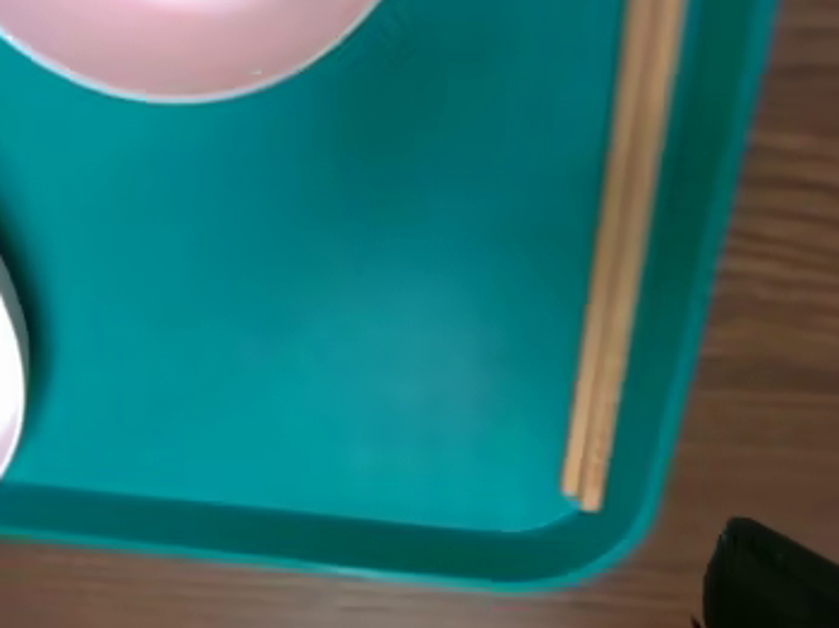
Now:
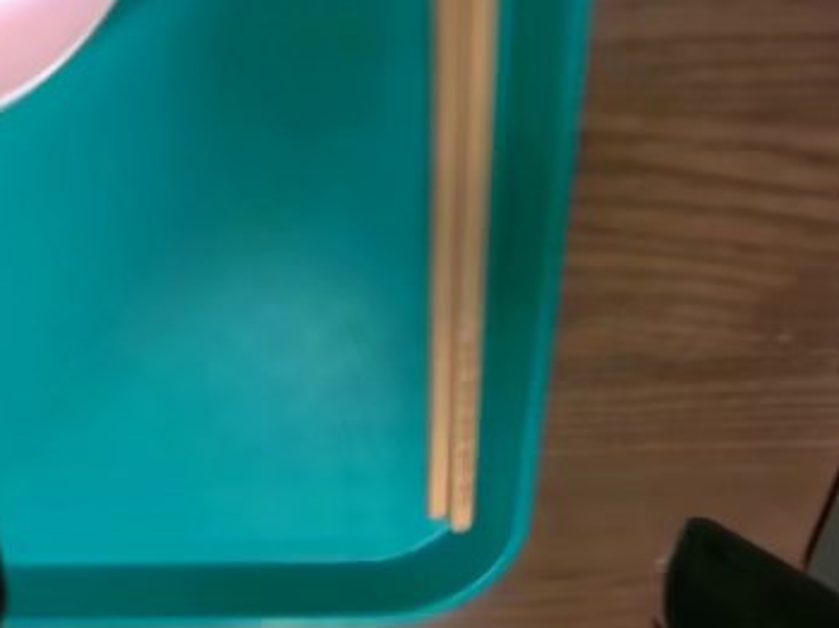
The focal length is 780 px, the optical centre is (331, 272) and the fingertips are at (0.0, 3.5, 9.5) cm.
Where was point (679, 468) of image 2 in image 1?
[805, 475]
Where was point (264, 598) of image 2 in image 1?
[396, 553]
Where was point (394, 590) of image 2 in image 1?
[517, 561]
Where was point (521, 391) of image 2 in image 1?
[663, 386]
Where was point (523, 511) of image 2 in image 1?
[651, 500]
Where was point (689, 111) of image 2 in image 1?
out of view
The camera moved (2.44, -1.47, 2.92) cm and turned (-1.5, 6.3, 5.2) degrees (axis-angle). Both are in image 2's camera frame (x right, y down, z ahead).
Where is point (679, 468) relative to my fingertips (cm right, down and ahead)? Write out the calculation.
In image 1: (805, 475)
Lens distortion: small
With the camera's turn undone = (805, 475) rotated by (1.5, -6.3, -5.2) degrees = (706, 405)
Shift in y = 405 - 468 = -63 px
Pixels from centre = 405 - 272 = 133 px
Depth = (focal length * move down - pixels from centre * move ahead) / shift = (780 * (-1.47) - 133 * 2.92) / (-63) = (-1146.6 - 388.36) / (-63) = -1534.96 / (-63) = 24.4 cm
Right of the camera = (x - centre x) * depth / focal length = (679 - 331) * 24.4 / 780 = 10.9 cm
Down from the camera = (y - centre y) * depth / focal length = (468 - 272) * 24.4 / 780 = 6.1 cm
Offset = (right, down, depth) - fingertips = (10.9, 6.1, 24.4) - (0.0, 3.5, 9.5) = (10.9, 2.6, 14.9) cm
Between the fingers? no
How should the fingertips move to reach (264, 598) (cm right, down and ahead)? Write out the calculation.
In image 1: (396, 553)
Lens distortion: small
With the camera's turn undone = (396, 553) rotated by (1.5, -6.3, -5.2) degrees = (334, 526)
Shift in y = 526 - 598 = -72 px
Pixels from centre = 526 - 272 = 254 px
Depth = (focal length * move down - pixels from centre * move ahead) / shift = (780 * (-1.47) - 254 * 2.92) / (-72) = (-1146.6 - 741.68) / (-72) = -1888.28 / (-72) = 26.2 cm
Right of the camera = (x - centre x) * depth / focal length = (264 - 331) * 26.2 / 780 = -2.3 cm
Down from the camera = (y - centre y) * depth / focal length = (598 - 272) * 26.2 / 780 = 11.0 cm
Offset = (right, down, depth) - fingertips = (-2.3, 11.0, 26.2) - (0.0, 3.5, 9.5) = (-2.3, 7.5, 16.7) cm
Between the fingers? no
